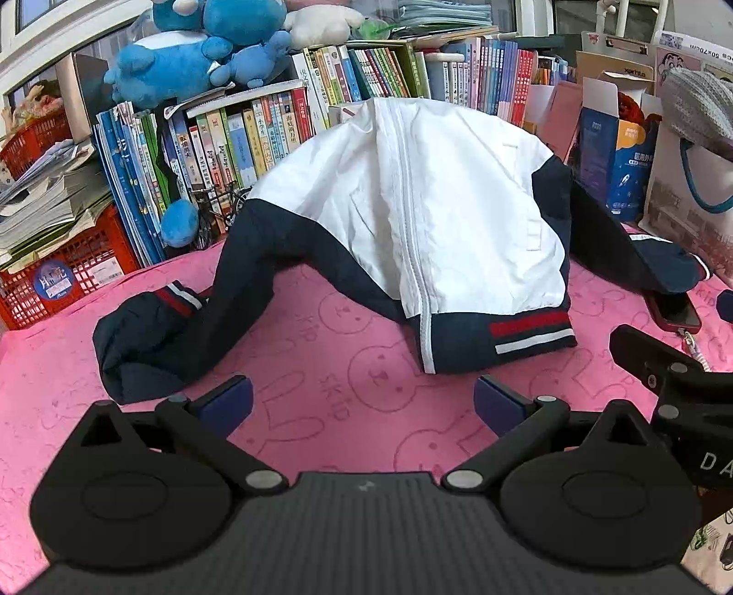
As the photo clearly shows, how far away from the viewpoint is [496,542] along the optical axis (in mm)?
41

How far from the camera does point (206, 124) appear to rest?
0.464 metres

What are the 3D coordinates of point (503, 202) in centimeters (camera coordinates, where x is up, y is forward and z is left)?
(9.6, 32.3, -14.0)

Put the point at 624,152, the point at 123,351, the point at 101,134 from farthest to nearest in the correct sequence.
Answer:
the point at 624,152
the point at 101,134
the point at 123,351

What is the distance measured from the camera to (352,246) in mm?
417

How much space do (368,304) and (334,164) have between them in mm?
163

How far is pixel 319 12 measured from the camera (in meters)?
0.459

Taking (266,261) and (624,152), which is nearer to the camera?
(266,261)

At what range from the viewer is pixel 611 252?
0.329 m

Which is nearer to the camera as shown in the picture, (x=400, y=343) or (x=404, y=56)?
(x=400, y=343)

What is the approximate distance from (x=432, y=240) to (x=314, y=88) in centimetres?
41.5

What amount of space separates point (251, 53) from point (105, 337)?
47.6 cm

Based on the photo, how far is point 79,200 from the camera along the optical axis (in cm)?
35.7

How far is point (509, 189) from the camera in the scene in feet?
1.065

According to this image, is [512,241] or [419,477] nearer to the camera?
[419,477]

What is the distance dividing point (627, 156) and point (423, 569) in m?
0.655

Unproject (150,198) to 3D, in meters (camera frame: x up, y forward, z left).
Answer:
(0.156, 0.450, 0.345)

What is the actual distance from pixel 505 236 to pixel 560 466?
0.296 metres

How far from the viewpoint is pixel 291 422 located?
26.3cm

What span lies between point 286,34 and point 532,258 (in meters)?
0.503

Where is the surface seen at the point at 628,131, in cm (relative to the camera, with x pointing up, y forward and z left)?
(27.9, 40.0, -44.3)

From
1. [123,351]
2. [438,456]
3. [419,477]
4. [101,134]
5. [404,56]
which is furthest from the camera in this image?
[404,56]

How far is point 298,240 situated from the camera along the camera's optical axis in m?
0.371
